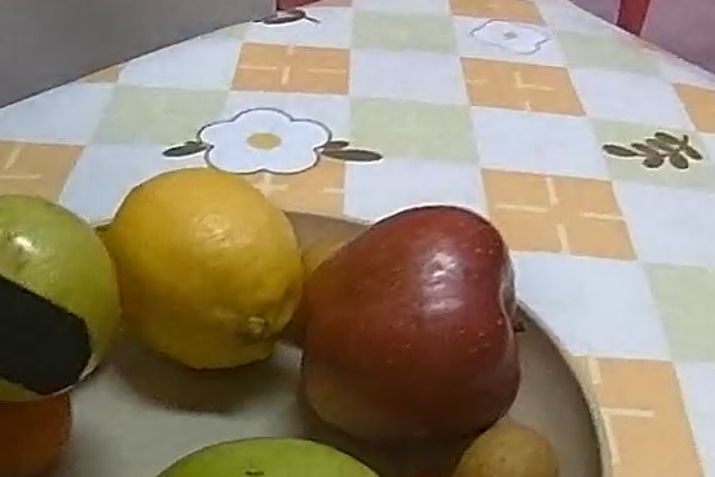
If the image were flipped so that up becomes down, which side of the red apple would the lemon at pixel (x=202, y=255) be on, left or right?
left

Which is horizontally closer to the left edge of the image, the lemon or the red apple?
the lemon

